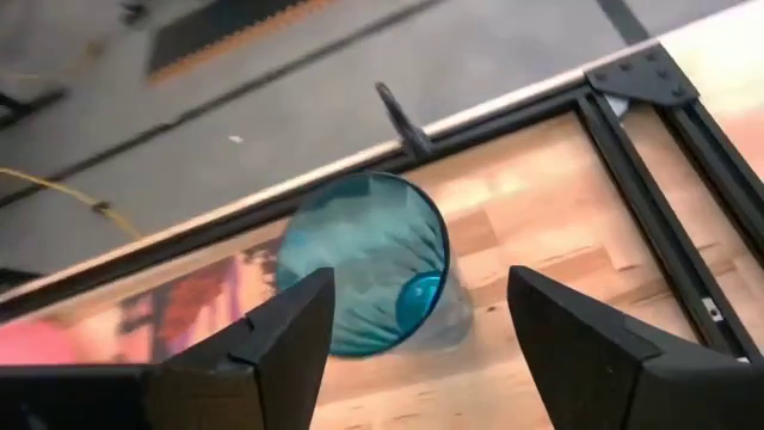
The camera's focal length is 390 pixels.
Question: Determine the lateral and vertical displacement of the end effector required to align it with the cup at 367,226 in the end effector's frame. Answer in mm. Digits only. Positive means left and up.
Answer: [24, -30]

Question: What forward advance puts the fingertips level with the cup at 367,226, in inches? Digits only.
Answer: 4.5

